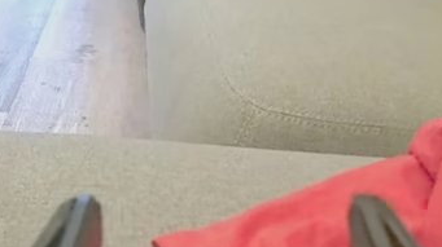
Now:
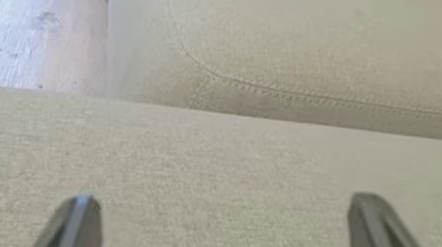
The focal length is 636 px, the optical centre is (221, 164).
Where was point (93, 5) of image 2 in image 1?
[130, 35]
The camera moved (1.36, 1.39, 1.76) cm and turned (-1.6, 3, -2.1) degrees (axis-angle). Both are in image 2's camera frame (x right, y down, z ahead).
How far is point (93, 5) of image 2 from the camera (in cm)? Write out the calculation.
Match in image 1: (130, 35)
Lens distortion: small
Corrected for the turn = (130, 35) rotated by (1.6, -3, 2.1) degrees = (100, 11)
Parallax in x = 100 − 93 = 7 px, too small to triangulate
Depth ≈ 168.5 cm
